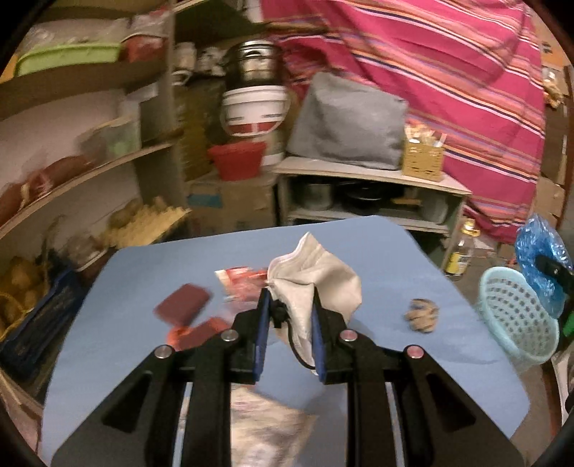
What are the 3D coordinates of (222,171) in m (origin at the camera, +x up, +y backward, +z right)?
(0.237, -0.775, -0.240)

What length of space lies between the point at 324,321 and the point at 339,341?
15 millimetres

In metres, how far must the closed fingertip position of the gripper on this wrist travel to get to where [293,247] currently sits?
0.314

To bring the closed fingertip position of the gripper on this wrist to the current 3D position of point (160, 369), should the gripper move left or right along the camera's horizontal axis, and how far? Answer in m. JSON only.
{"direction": "left", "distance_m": 0.040}

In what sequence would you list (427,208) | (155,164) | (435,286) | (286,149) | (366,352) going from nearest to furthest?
(366,352) → (435,286) → (155,164) → (427,208) → (286,149)

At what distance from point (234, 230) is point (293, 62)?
35.65 inches

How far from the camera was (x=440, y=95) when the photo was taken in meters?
0.727

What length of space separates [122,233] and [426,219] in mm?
1206

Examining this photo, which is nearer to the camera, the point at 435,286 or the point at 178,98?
the point at 435,286

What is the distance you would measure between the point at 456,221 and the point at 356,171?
1.543 feet

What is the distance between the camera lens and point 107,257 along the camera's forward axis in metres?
0.461

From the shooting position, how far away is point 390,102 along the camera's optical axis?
64.1 centimetres

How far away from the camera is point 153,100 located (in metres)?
0.577

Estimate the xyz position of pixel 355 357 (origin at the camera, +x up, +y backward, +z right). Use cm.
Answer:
(-4.0, -6.2, 2.3)

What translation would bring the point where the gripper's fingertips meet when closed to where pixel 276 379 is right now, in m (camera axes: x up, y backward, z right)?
(-0.132, -0.088, -0.012)

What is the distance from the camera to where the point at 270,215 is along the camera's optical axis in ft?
2.396

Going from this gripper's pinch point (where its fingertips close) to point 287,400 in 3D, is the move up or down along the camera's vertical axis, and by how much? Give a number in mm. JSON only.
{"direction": "down", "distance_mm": 147}

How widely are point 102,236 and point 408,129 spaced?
1225mm

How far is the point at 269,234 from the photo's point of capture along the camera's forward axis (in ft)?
1.594

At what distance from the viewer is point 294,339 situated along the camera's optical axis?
113mm

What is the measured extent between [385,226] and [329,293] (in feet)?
1.412

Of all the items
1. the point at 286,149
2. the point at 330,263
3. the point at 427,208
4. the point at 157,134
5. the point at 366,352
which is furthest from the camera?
the point at 286,149

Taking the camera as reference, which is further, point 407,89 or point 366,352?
point 407,89

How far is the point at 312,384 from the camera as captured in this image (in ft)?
0.689

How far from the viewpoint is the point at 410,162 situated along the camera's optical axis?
26.86 inches

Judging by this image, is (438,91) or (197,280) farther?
(438,91)

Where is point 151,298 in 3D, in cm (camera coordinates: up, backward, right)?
(-11.1, -32.7, -23.9)
